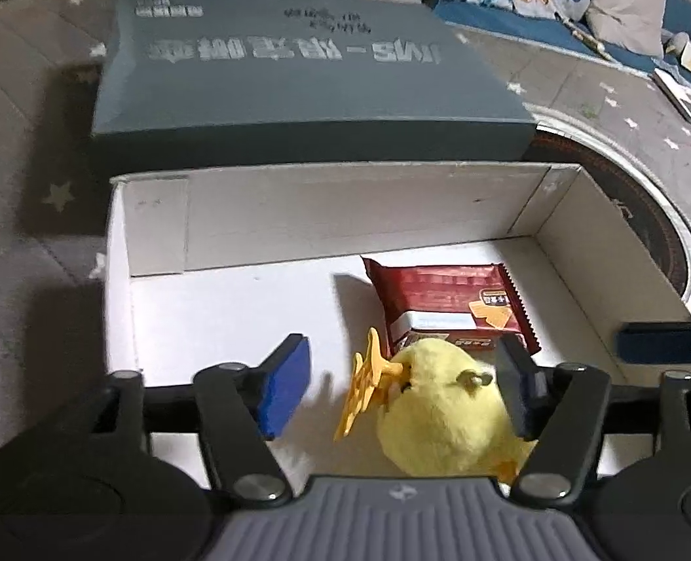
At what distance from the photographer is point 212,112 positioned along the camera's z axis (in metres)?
0.230

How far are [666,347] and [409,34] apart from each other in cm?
30.5

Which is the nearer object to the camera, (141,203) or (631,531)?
(631,531)

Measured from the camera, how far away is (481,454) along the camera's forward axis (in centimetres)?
17.9

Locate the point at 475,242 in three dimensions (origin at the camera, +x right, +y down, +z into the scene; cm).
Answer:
(8.7, -2.5, 31.5)

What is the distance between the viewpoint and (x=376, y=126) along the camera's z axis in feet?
0.860

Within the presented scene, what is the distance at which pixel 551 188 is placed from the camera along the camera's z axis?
11.40 inches

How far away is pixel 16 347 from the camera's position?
20.4cm

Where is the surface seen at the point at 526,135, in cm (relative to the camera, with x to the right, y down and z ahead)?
(12.3, -9.9, 30.6)

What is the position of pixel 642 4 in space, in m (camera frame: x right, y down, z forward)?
(1.541, -1.427, 1.891)

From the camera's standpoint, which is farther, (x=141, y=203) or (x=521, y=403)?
(x=141, y=203)

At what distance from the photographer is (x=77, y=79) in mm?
335

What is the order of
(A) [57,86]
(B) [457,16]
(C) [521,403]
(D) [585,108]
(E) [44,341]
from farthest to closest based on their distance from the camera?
(B) [457,16] > (D) [585,108] > (A) [57,86] > (E) [44,341] > (C) [521,403]

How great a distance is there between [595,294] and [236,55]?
27.5 centimetres

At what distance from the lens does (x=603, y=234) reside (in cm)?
27.3

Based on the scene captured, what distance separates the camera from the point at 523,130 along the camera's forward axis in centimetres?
30.1

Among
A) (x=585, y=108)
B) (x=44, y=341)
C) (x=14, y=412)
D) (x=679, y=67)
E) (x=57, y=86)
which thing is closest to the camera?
(x=14, y=412)

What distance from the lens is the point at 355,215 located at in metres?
0.257

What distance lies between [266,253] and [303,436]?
0.099m

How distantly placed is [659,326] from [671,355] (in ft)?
0.039

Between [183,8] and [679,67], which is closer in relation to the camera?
[183,8]

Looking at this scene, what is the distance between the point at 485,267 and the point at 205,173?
15.8 cm

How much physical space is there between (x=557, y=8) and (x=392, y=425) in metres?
2.278
